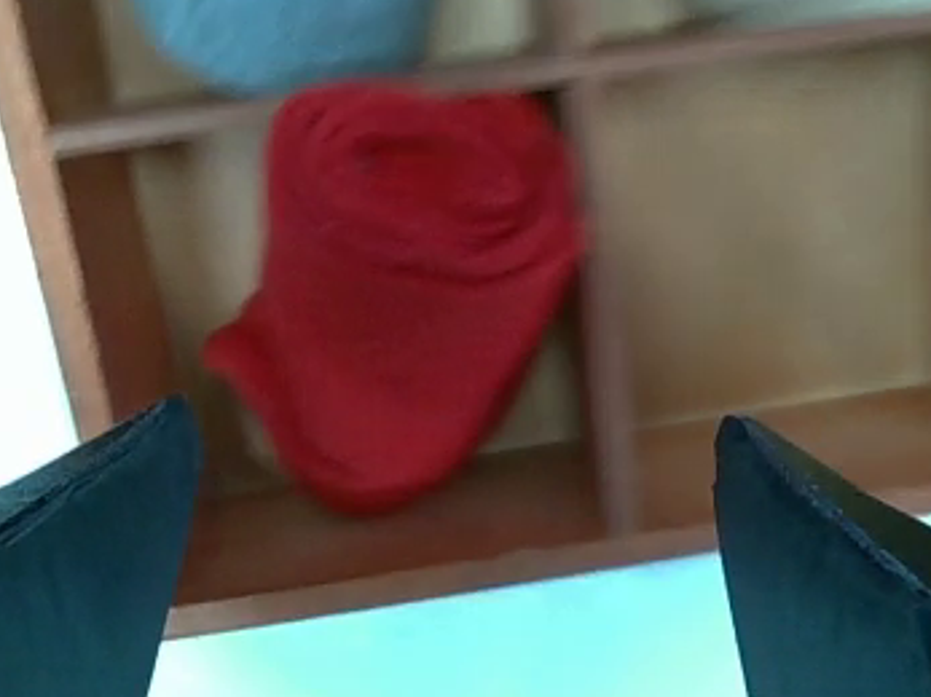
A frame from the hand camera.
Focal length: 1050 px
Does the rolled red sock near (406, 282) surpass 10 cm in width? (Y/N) N
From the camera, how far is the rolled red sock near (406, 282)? 7.2 in
